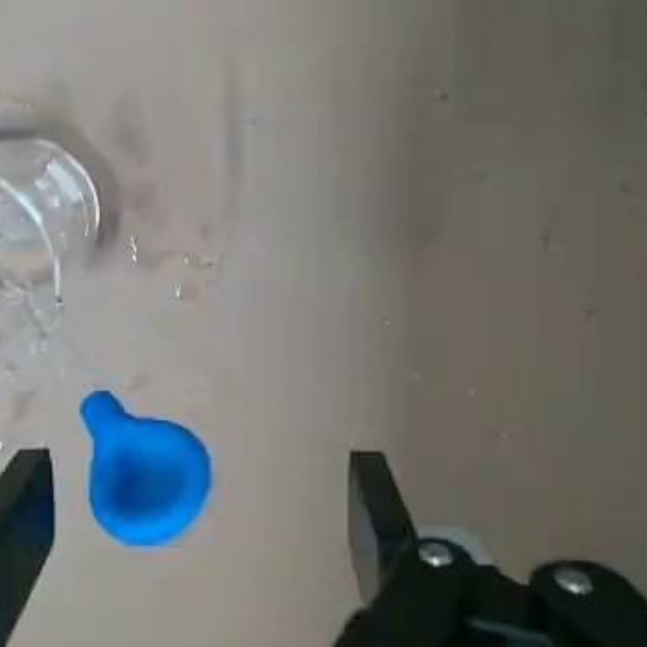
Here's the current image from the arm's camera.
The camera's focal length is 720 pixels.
<question>open gripper how much for the blue bulb in cm?</question>
<answer>3.7</answer>
